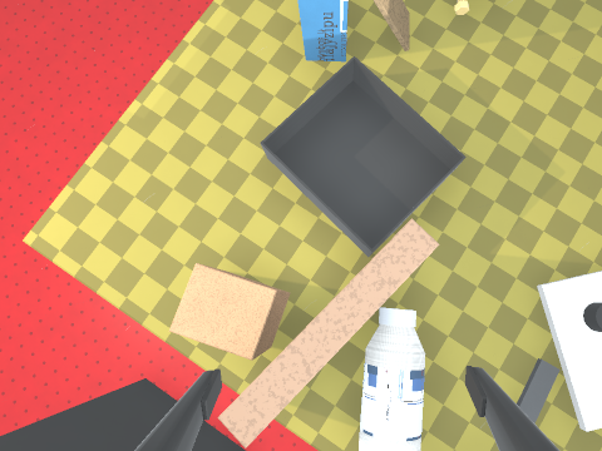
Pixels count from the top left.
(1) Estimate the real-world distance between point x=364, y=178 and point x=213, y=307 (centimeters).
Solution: Approximately 17.9 cm.
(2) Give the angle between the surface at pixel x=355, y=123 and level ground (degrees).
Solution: Approximately 0 deg.
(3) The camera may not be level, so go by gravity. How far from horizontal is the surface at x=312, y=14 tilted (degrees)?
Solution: Approximately 90 deg.
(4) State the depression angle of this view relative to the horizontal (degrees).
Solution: Approximately 79 deg.
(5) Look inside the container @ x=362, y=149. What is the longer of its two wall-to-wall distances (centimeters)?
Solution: Approximately 12.8 cm.
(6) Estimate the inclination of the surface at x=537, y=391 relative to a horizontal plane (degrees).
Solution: Approximately 0 deg.
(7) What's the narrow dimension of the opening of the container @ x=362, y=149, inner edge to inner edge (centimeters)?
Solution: Approximately 11.0 cm.
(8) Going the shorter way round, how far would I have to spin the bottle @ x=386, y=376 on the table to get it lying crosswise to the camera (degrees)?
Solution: Approximately 84 deg.
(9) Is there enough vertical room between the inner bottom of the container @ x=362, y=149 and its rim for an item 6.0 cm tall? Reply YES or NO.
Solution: NO.
